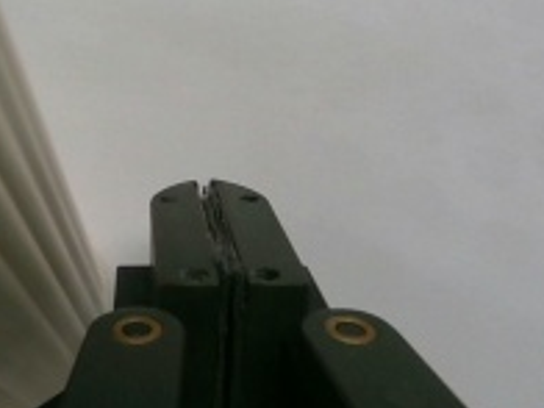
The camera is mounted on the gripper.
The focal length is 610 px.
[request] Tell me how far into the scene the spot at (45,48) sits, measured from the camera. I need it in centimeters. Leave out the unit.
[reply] 14.2
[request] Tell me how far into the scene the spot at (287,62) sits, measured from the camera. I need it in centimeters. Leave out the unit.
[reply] 14.6
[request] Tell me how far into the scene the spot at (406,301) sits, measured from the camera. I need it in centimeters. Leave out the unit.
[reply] 12.0
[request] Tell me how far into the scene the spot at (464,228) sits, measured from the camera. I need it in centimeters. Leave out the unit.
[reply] 12.8
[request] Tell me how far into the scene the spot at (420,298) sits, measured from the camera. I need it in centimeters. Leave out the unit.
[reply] 12.1
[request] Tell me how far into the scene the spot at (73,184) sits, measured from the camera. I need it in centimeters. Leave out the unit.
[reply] 12.5
